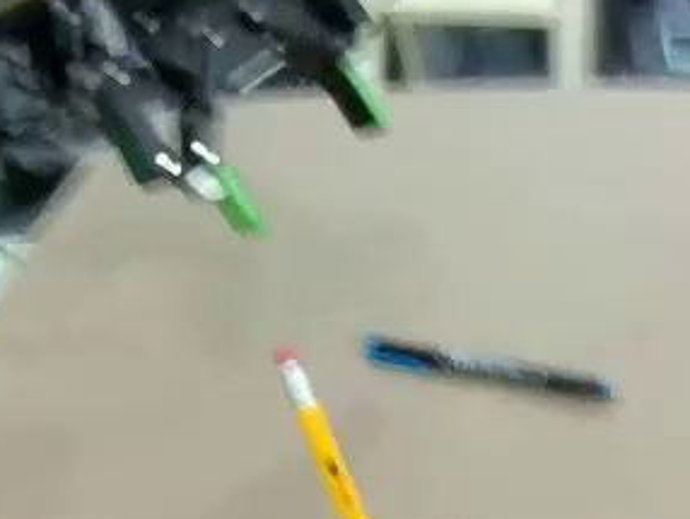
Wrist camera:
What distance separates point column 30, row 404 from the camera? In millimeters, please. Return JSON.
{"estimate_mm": 477}

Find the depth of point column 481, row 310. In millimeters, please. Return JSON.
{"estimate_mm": 489}

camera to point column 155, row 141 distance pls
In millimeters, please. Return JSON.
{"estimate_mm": 381}

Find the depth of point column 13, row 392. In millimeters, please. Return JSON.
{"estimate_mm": 487}

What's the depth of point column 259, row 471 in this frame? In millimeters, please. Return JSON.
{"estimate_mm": 412}

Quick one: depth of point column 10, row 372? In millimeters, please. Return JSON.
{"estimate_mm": 503}

